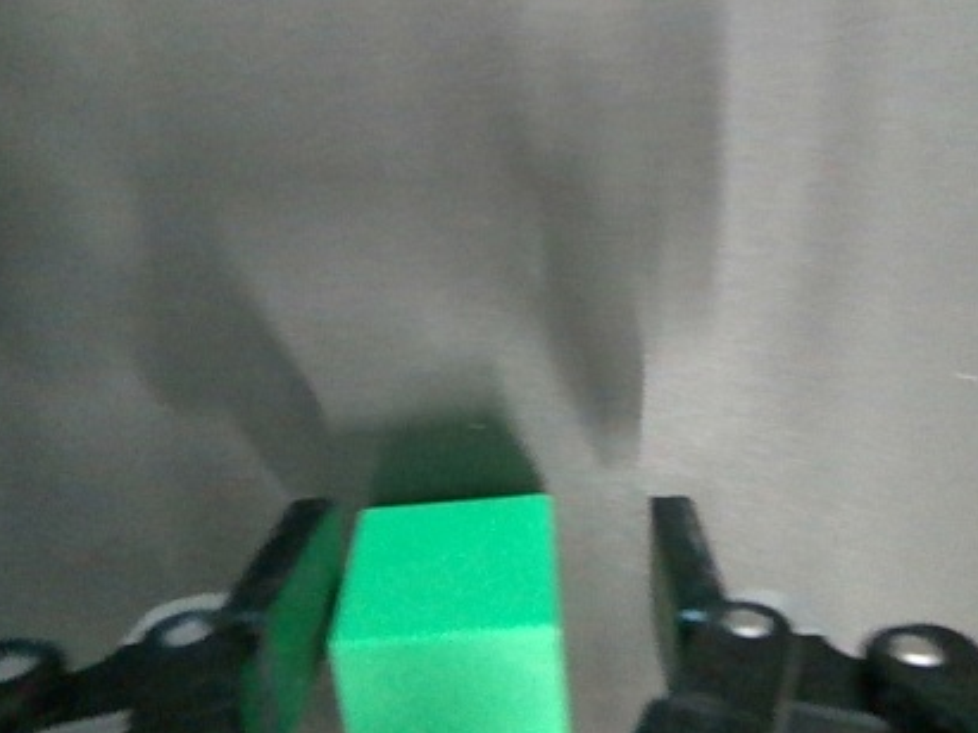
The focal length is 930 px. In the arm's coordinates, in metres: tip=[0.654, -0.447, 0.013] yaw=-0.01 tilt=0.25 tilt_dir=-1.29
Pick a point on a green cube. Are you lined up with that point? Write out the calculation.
Green cube: pixel (453, 641)
Where the gripper would land: (494, 585)
Gap right in the image ≈ -0.005 m
Gap up in the image ≈ 0.015 m, ignoring height (the point only appears below the landing spot because of the viewpoint)
Image right, in the arm's axes = (cos(yaw), sin(yaw)) = (cos(-0.01), sin(-0.01)) = (1.000, -0.010)
Image up, in the arm's axes = (-sin(yaw), cos(yaw)) = (0.010, 1.000)
Move = gap right * image right + gap up * image up = -0.005 * (1.000, -0.010) + 0.015 * (0.010, 1.000) = (-0.005, 0.015) m
Target = tip + move = (0.654, -0.447) + (-0.005, 0.015) = (0.649, -0.432) m
Length of the move = sqrt((-0.005)^2 + 0.015^2) = 0.016 m
Lined up (within 0.02 m)? 0.016 < 0.02, so yes
